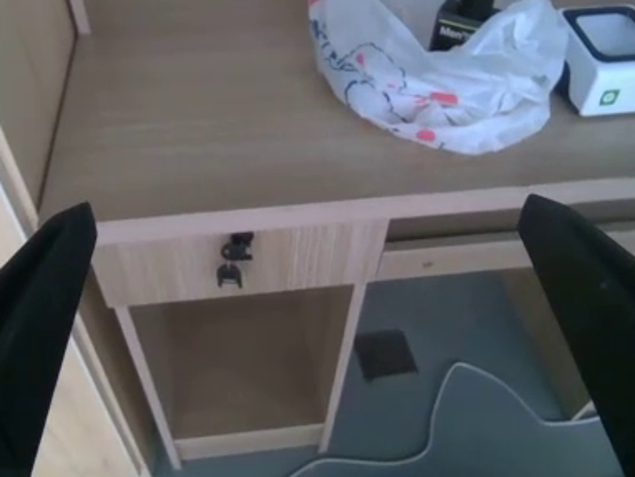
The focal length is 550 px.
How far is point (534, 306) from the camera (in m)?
1.133
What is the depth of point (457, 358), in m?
1.163
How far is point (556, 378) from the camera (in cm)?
108.6
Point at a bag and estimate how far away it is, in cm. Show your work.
Position in the image: (459, 98)
Opposite edges: (315, 43), (566, 43)
Size in the image = 566 - 315 = 251 px
Actual size ~ 23.7 cm
Depth = focal length * actual size / size in the image = 550 * 23.7 / 251 = 51.9 cm
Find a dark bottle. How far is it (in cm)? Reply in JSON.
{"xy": [462, 15], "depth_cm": 50.0}
